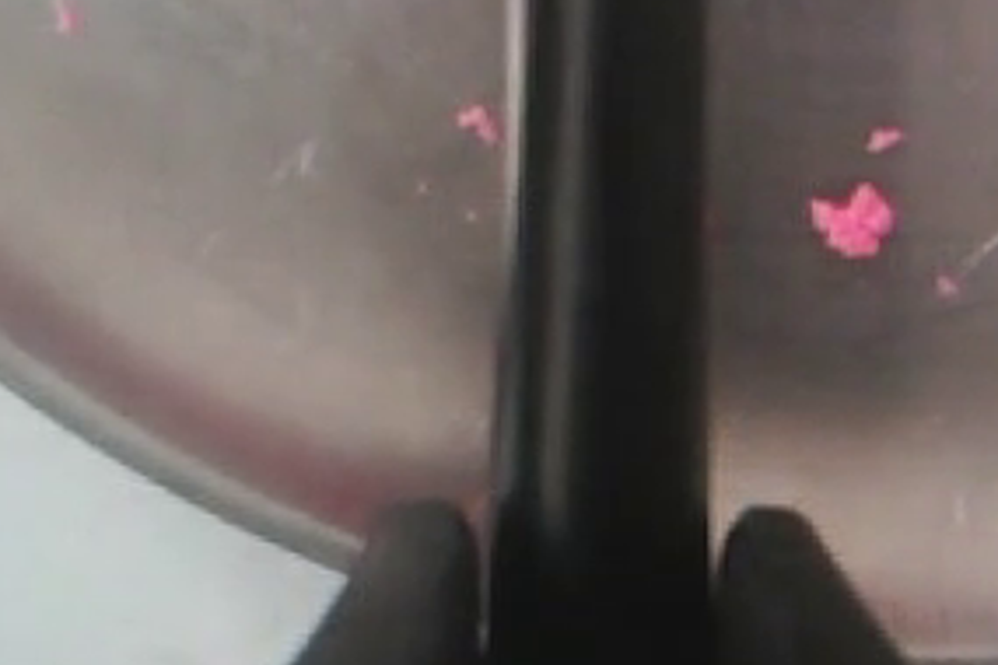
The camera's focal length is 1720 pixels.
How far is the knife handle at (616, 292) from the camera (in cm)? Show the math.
Physical span ≈ 1.4 cm
Edge pixels: (513, 292), (705, 292)
Apparent span = 705 - 513 = 192 px
Distance from the camera = focal length * physical span / apparent span = 1720 * 1.4 / 192 = 12.5 cm
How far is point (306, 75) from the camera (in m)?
0.152
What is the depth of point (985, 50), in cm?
14.9
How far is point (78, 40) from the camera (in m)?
0.154
